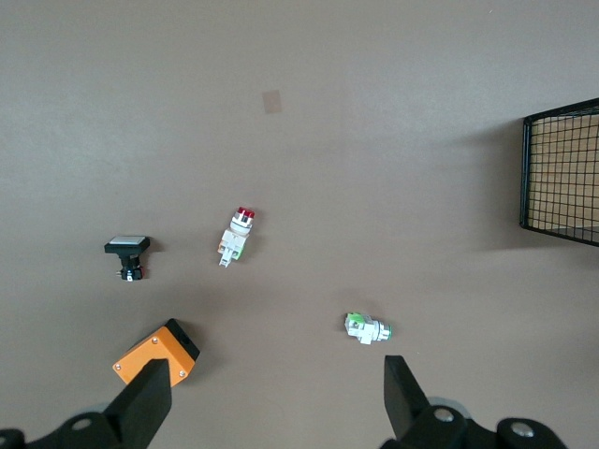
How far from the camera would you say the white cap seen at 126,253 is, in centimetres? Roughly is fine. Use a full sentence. Along the camera's viewing axis, the white cap seen at 126,253 is 49 centimetres out.
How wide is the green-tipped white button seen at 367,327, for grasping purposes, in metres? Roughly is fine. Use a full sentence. The green-tipped white button seen at 367,327 has a width of 0.04 metres.
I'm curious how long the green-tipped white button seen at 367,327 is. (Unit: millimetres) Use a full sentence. Based on the photo, the length of the green-tipped white button seen at 367,327 is estimated at 70 millimetres.
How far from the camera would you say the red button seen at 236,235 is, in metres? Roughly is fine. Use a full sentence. Seen from the camera, the red button seen at 236,235 lies at a depth of 0.49 metres.
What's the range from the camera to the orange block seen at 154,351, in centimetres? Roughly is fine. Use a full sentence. From where the picture was taken, the orange block seen at 154,351 is about 48 centimetres away.
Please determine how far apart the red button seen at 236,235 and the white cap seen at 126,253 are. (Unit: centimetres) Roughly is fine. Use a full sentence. A string stretched from the red button seen at 236,235 to the white cap seen at 126,253 would measure 15 centimetres.
